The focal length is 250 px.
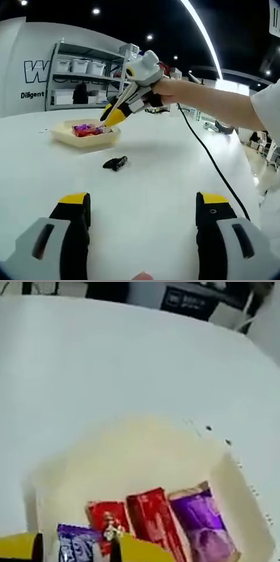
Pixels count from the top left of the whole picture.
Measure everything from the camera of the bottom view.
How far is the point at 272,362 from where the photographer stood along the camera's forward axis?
2.553 ft

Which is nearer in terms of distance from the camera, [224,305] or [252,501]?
[252,501]

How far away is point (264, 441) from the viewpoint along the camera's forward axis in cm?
37.0

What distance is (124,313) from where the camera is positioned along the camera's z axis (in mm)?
585

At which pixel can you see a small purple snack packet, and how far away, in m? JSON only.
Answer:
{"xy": [74, 556], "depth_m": 0.118}

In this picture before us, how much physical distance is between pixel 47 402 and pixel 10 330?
0.649 ft

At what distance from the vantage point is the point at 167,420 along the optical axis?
0.32 m

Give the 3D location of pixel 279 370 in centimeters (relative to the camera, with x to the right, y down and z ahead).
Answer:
(48.7, -16.6, 74.4)

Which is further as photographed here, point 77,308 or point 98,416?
point 77,308

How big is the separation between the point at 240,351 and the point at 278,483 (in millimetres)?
486

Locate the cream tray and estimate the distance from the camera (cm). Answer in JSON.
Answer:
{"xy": [245, 517], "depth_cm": 21.7}

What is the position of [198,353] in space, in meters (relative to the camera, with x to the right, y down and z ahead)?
(0.136, -0.150, 0.536)

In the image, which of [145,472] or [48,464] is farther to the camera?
[145,472]

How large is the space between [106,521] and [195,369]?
360mm

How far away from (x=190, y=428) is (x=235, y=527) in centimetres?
14.1

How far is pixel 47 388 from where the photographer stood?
282 mm

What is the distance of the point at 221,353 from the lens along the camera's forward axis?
0.60 m

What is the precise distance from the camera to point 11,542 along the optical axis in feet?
0.26

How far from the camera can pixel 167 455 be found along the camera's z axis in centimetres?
25.3
